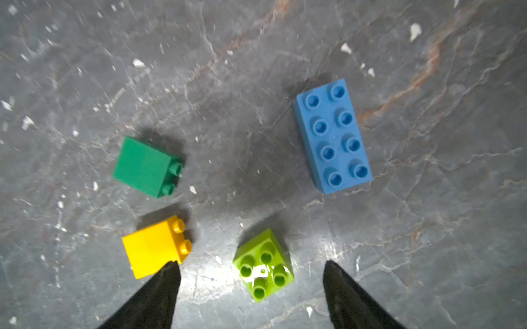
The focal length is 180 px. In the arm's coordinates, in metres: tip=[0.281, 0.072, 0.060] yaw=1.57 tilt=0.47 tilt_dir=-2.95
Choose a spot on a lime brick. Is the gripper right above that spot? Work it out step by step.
Lime brick: pixel (264, 266)
Where the gripper would land: (259, 243)
Offset right in the image ≈ 0.003 m
Offset up in the image ≈ -0.014 m
Image right, in the arm's axes = (cos(yaw), sin(yaw)) = (cos(1.57), sin(1.57)) = (0.001, 1.000)
Image up, in the arm's axes = (-sin(yaw), cos(yaw)) = (-1.000, 0.001)
Move = offset right × image right + offset up × image up = 0.003 × (0.001, 1.000) + (-0.014) × (-1.000, 0.001) = (0.014, 0.003) m
Goal = tip + move = (0.281, 0.072) + (0.014, 0.003) = (0.295, 0.075) m
Distance to move = √(0.014² + 0.003²) = 0.014 m
Lined up (within 0.02 m)? 0.014 < 0.02, so yes
